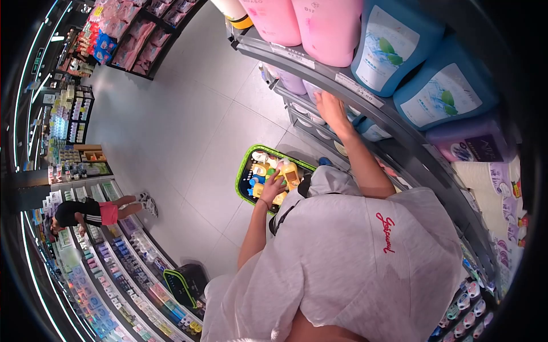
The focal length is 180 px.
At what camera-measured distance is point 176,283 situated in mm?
1538

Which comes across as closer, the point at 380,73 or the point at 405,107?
the point at 380,73

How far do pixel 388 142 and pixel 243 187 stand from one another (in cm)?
88.5

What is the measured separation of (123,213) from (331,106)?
2573 mm

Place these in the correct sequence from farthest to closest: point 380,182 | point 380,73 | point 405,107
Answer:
1. point 380,182
2. point 405,107
3. point 380,73

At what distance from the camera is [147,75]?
5.944 ft

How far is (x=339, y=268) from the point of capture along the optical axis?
176mm

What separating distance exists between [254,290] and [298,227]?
0.15m

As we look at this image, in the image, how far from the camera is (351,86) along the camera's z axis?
10.33 inches

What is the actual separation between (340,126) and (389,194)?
19.3 centimetres

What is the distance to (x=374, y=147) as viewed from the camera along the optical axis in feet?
1.77

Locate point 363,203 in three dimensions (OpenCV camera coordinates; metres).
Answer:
(0.153, 0.054, 0.242)

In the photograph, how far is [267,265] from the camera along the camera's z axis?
27.3 cm

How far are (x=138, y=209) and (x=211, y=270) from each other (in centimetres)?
116.5

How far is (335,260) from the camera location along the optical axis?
190 mm

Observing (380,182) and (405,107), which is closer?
(405,107)

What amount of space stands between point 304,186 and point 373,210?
25.6cm

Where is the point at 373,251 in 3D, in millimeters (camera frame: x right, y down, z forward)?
(130, 100, 166)

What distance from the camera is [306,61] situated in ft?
0.93

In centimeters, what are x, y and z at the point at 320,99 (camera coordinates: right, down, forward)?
(13.4, -17.5, 40.0)

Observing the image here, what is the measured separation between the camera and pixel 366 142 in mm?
544

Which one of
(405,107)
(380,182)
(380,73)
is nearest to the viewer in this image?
(380,73)
